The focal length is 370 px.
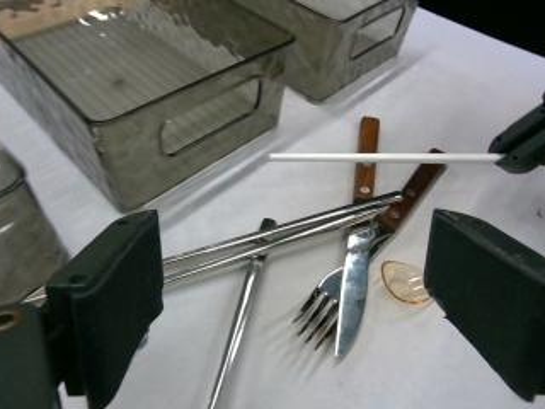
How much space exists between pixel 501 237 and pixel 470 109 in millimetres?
326

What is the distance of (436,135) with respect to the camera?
0.33 meters

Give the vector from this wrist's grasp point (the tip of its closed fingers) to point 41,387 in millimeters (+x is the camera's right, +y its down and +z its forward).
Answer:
(-38, 17, -66)

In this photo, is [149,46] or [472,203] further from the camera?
[149,46]

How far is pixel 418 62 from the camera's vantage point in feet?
1.32

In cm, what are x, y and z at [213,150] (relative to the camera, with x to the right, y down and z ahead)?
(-4.2, -3.8, 26.4)

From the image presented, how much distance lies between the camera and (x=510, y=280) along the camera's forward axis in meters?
0.07

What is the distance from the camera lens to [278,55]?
0.25 m

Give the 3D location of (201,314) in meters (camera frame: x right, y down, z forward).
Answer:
(-0.039, 0.061, 0.204)

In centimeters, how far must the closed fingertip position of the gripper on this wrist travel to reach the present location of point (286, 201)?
14.8

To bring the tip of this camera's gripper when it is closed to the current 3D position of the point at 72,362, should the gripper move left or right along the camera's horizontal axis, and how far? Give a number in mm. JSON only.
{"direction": "left", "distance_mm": 44}

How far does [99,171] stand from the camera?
21.7 centimetres

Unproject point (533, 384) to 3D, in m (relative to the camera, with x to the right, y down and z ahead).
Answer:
(0.048, 0.033, 0.069)

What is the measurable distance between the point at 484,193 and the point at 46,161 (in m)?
0.33

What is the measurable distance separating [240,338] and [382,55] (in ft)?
1.02

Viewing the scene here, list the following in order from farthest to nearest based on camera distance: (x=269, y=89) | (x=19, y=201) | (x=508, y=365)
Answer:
(x=269, y=89)
(x=19, y=201)
(x=508, y=365)

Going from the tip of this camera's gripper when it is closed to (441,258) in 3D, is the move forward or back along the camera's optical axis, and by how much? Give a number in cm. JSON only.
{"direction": "back", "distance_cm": 2.1}

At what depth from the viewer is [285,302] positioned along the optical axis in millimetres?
214

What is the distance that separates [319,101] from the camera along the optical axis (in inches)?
13.24

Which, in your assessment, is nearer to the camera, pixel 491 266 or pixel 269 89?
pixel 491 266

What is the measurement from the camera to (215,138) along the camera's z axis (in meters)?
0.26

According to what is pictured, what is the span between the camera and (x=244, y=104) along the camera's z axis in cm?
31.9

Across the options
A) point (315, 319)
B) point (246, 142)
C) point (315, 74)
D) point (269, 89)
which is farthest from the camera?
point (315, 74)

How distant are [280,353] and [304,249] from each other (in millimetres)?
68

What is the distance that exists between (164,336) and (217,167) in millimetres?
127

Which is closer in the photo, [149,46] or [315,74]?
[315,74]

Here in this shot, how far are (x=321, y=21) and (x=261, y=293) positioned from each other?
208 millimetres
